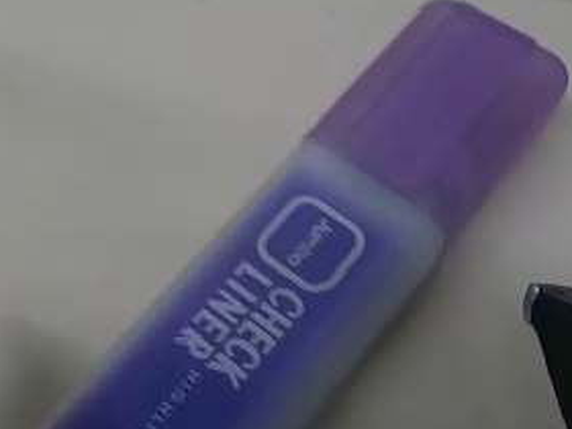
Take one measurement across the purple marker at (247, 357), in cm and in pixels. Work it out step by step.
Real size ≈ 2.5 cm
Endpoints: (167, 291), (316, 413)
Size in pixels = √((316 − 167)² + (413 − 291)²) = 193 px
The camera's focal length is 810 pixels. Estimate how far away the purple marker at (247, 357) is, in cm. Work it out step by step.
Depth = focal length × real size / size in pixels = 810 × 2.5 / 193 = 10.5 cm
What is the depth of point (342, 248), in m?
0.106
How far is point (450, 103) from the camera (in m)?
0.115
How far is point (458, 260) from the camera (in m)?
0.119
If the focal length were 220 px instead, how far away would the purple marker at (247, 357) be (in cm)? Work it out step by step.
Depth = focal length × real size / size in pixels = 220 × 2.5 / 193 = 2.8 cm
